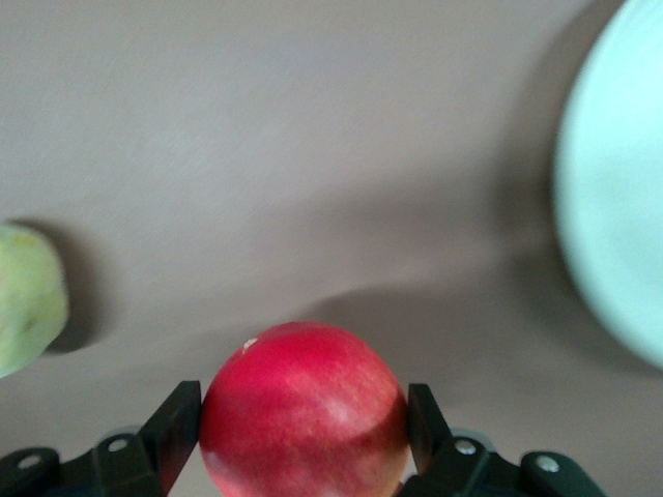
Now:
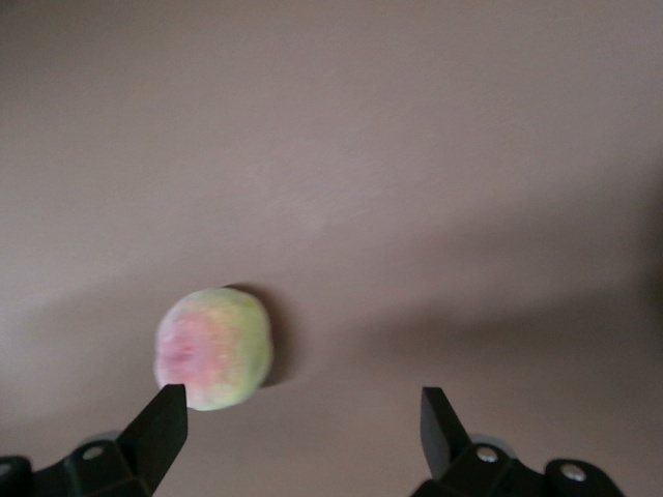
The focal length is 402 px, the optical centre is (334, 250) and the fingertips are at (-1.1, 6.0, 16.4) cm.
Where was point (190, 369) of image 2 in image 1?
out of view
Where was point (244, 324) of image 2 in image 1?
[11, 267]
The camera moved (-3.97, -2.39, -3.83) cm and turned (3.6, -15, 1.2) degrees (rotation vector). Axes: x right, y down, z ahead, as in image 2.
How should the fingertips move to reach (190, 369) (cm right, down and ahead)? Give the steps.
Match in image 1: out of view, so can't triangulate
Estimated depth: about 23.9 cm
Right of the camera = (x - centre x) * depth / focal length = (190 - 334) * 23.9 / 402 = -8.6 cm
Down from the camera = (y - centre y) * depth / focal length = (369 - 250) * 23.9 / 402 = 7.1 cm
From the fingertips = (right, down, depth) - fingertips = (-8.6, 7.1, 23.9) - (-1.1, 6.0, 16.4) = (-7.5, 1.1, 7.5) cm
Would the fingertips close on that exact spot? no
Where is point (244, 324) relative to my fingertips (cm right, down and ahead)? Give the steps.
Match in image 1: (11, 267)
Lens distortion: small
Corrected for the turn = (11, 267) rotated by (-3.6, 15, -1.2) degrees = (156, 293)
Disparity in x = 156 - 244 = -88 px
Pixels from centre = 156 - 334 = -178 px
Depth = (focal length * move right - pixels from centre * move ahead) / disparity = (402 * (-3.97) - (-178) * (-3.83)) / (-88) = (-1595.94 - 681.74) / (-88) = -2277.68 / (-88) = 25.9 cm
Right of the camera = (x - centre x) * depth / focal length = (244 - 334) * 25.9 / 402 = -5.8 cm
Down from the camera = (y - centre y) * depth / focal length = (324 - 250) * 25.9 / 402 = 4.8 cm
From the fingertips = (right, down, depth) - fingertips = (-5.8, 4.8, 25.9) - (-1.1, 6.0, 16.4) = (-4.7, -1.2, 9.5) cm
Would the fingertips close on that exact spot? no
